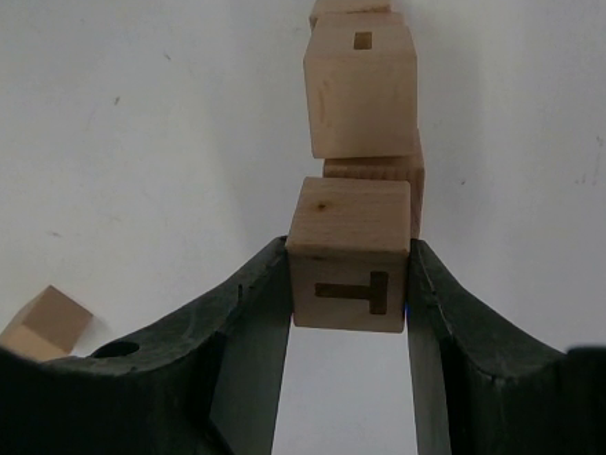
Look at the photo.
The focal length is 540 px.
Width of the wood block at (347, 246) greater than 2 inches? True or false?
false
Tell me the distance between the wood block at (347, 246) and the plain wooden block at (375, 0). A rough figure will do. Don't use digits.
four inches
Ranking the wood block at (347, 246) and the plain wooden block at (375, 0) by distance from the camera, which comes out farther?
the plain wooden block
